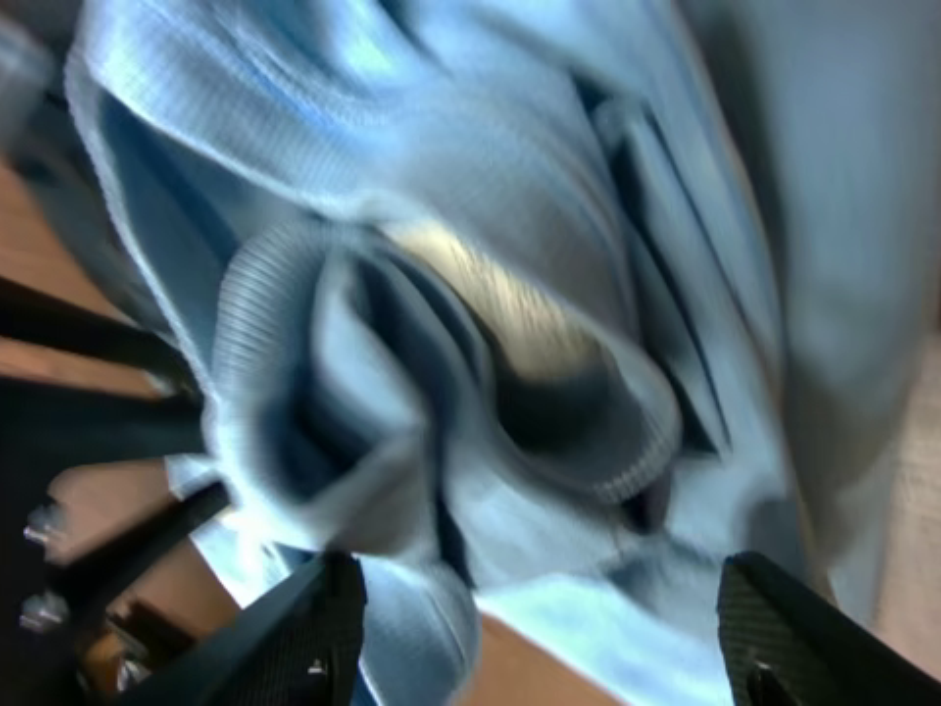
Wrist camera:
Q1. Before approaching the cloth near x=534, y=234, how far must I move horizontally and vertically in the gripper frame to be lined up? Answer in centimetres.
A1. The gripper should go 0.1 centimetres to the left and 4.6 centimetres up.

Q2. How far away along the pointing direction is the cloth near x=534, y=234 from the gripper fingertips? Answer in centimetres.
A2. 2.7 centimetres or so.

